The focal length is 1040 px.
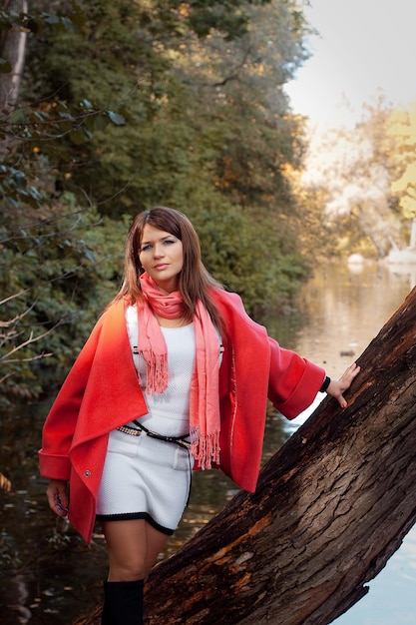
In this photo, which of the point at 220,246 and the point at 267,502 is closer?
the point at 267,502

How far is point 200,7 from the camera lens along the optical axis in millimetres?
17578

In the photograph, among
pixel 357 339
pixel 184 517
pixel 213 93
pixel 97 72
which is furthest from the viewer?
pixel 213 93

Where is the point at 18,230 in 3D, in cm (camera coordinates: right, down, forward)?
(-86, -37, 472)

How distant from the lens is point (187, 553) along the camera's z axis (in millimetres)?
2979

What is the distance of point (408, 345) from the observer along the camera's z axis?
8.84 feet

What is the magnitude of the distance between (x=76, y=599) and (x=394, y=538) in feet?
9.69

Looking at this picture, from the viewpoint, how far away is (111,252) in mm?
14492

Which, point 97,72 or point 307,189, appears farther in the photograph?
point 307,189

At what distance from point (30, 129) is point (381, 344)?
283 cm

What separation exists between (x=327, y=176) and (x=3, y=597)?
21585mm

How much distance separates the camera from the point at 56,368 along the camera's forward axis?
41.0 feet

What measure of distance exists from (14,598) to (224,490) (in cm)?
245

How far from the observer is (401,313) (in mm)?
2758

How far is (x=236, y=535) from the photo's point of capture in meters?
2.88

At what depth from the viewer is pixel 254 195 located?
85.4 ft

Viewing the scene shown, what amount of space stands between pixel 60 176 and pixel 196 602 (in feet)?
41.4

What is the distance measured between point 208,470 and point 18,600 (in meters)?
3.08

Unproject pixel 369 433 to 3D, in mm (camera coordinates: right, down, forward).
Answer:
(421, 316, 2701)

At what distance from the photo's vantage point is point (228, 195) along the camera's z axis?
25.8m

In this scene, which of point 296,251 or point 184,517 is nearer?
point 184,517

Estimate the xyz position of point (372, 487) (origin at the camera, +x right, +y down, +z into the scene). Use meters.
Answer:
(0.43, 0.46, 2.70)

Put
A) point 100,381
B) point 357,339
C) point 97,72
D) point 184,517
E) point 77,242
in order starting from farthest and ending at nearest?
point 97,72
point 357,339
point 184,517
point 77,242
point 100,381
